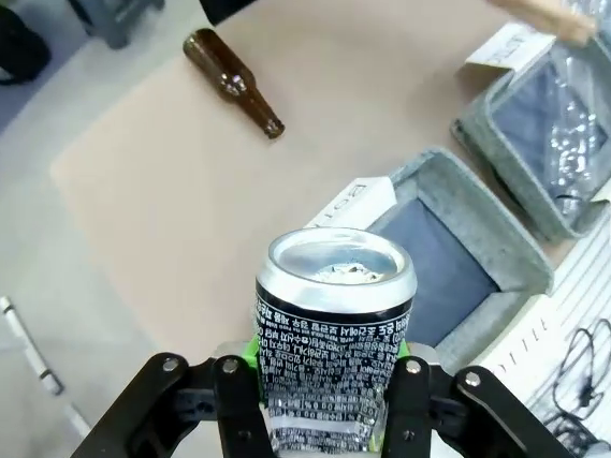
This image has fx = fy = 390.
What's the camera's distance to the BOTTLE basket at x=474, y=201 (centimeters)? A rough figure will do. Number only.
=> 44
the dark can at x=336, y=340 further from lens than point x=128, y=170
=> no
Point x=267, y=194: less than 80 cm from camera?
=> yes
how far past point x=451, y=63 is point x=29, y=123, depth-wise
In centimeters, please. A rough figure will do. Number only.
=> 98
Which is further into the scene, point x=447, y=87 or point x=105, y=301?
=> point x=105, y=301
